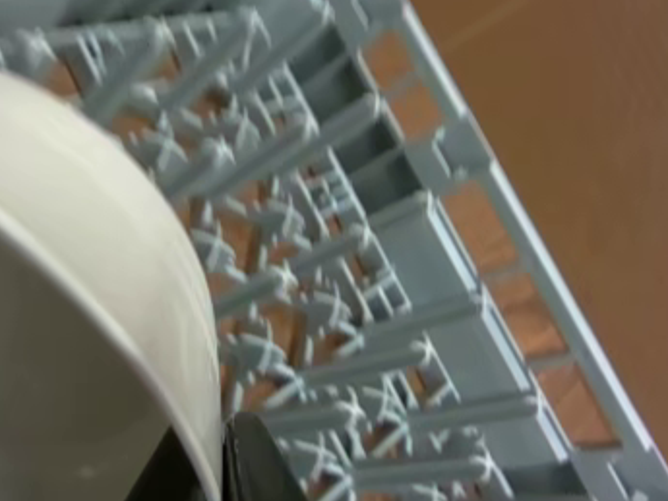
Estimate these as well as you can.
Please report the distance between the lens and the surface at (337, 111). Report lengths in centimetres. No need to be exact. Somewhere near 37 centimetres.
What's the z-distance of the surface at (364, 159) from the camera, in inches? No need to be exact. 15 inches.
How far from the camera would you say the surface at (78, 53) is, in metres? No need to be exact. 0.28 metres.
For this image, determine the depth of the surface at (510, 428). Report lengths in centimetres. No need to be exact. 37 centimetres.
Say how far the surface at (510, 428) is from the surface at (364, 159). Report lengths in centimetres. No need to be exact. About 17 centimetres apart.
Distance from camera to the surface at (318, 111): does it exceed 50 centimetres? nope
